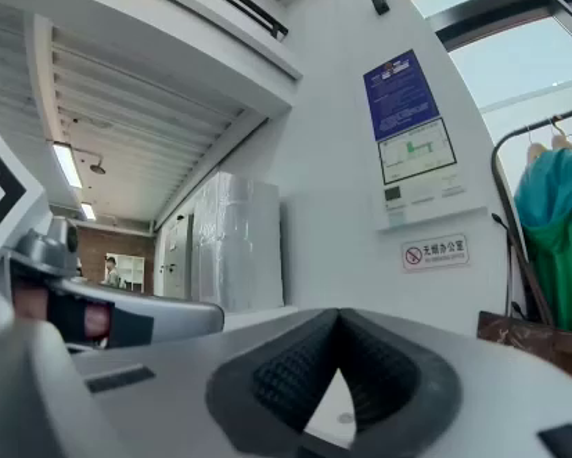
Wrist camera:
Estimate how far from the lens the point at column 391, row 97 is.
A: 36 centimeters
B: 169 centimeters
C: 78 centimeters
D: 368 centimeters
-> C
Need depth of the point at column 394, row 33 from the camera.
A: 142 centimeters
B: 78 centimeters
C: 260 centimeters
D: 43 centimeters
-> B
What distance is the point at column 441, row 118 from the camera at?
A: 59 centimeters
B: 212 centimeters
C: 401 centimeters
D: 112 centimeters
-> A
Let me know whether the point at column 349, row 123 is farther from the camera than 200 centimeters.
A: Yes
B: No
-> B
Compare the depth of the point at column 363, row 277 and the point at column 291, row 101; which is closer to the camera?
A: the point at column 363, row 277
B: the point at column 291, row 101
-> A
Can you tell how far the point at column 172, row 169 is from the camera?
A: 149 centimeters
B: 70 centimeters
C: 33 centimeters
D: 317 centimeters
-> D
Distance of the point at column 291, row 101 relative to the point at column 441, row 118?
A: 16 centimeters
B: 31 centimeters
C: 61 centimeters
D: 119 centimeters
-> D
